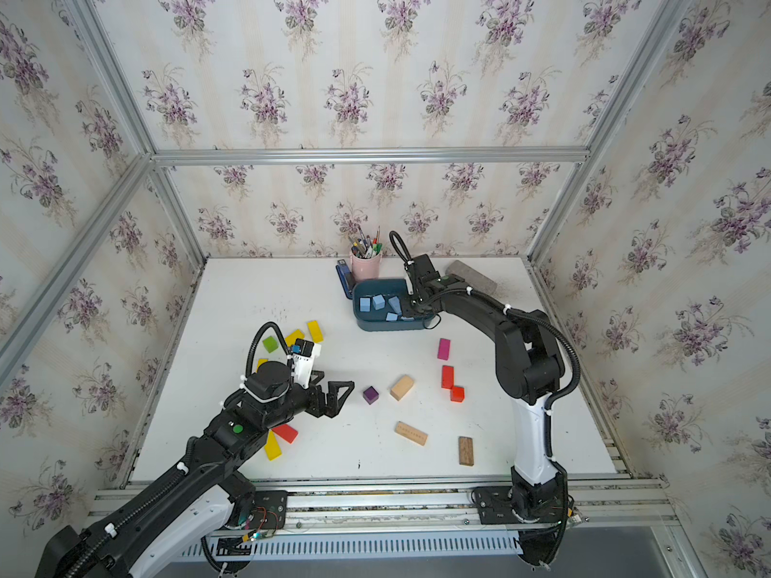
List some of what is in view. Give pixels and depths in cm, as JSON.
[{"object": "red long block", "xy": [447, 371], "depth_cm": 95.3}, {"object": "red square block", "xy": [457, 393], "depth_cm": 90.2}, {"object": "pens in cup", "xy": [365, 248], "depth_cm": 112.5}, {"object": "magenta block", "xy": [444, 346], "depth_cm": 99.4}, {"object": "pink pen cup", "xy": [362, 269], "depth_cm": 113.2}, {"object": "dark brown wood block", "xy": [465, 444], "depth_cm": 82.6}]
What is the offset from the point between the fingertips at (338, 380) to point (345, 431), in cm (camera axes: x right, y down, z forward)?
1.3, 14.7, 8.9
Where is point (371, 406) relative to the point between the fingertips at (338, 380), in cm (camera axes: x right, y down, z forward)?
7.7, 9.8, 12.2
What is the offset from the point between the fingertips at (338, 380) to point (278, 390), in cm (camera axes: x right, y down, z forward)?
-9.0, -2.8, -18.2
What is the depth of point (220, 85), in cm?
85.4
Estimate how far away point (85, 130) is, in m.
0.746
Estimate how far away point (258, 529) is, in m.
0.699
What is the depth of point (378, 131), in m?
0.950
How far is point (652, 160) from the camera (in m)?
0.806
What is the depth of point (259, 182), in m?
1.047
